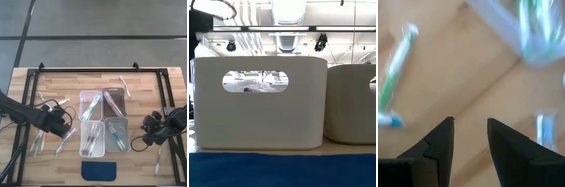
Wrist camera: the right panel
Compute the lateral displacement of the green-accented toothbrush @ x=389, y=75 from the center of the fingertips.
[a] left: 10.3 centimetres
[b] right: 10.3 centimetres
[a] left: 10.3 centimetres
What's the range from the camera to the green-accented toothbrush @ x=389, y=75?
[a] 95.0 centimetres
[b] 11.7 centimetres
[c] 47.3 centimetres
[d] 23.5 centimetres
[d] 23.5 centimetres
